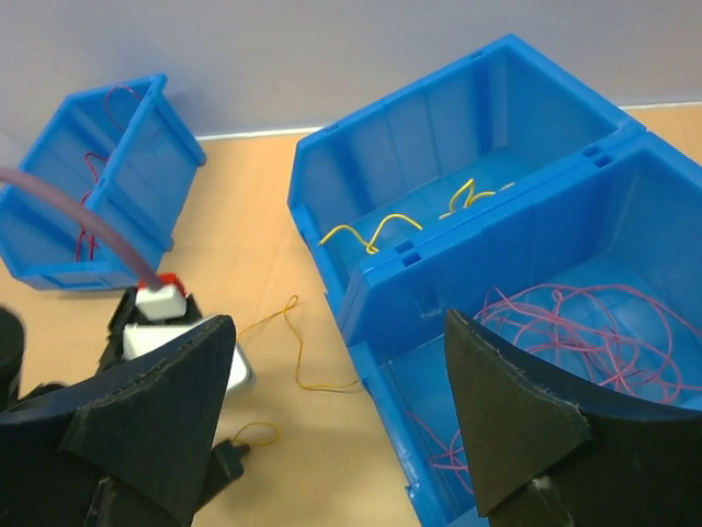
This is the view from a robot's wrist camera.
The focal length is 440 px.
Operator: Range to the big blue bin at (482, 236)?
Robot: Approx. 27.0 cm.
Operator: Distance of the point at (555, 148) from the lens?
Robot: Approx. 35.7 cm.
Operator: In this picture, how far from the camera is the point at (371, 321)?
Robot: Approx. 29.5 cm.
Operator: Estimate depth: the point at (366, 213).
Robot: Approx. 43.8 cm.
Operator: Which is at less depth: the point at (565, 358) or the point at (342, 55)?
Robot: The point at (565, 358).
